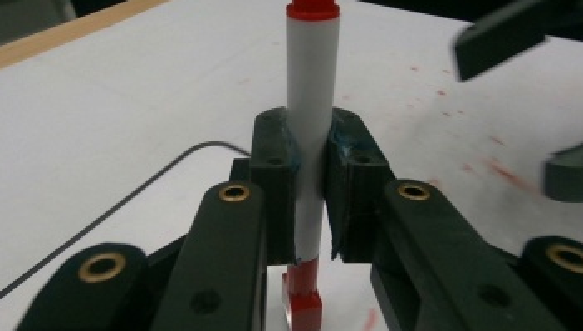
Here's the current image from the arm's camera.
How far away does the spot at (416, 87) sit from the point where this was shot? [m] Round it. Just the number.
0.28
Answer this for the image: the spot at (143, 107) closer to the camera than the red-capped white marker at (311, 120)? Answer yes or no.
No
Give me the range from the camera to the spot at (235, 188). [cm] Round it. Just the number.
7
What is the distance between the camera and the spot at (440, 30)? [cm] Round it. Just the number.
36
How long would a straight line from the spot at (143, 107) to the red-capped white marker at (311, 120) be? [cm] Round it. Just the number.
21
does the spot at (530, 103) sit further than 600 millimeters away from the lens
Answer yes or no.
No
